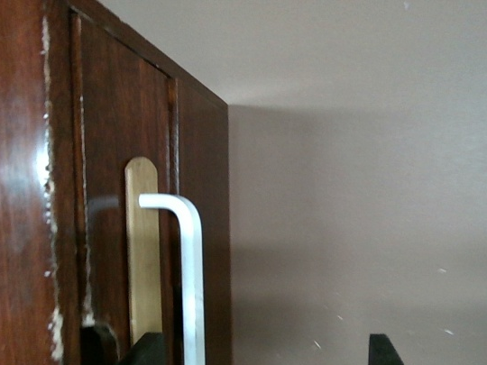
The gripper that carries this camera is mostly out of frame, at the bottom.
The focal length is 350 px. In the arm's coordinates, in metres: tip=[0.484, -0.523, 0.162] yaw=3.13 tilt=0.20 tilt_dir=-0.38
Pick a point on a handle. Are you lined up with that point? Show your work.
Handle: at (183, 209)
Spot straight below the gripper: (311, 281)
Error right in the picture ~ -0.048 m
Error up in the picture ~ 0.068 m
Picture right, in the arm's axes = (cos(yaw), sin(yaw)) = (cos(3.13), sin(3.13)) = (-1.000, 0.012)
Picture up, in the arm's axes = (-sin(yaw), cos(yaw)) = (-0.012, -1.000)
Move = error right * picture right + error up * picture up = -0.048 * (-1.000, 0.012) + 0.068 * (-0.012, -1.000) = (0.047, -0.069) m
Target = tip + move = (0.484, -0.523) + (0.047, -0.069) = (0.531, -0.592) m
Distance to move = sqrt(0.047**2 + (-0.069)**2) = 0.083 m
Lined up (within 0.02 m)? 0.083 >= 0.02, so no
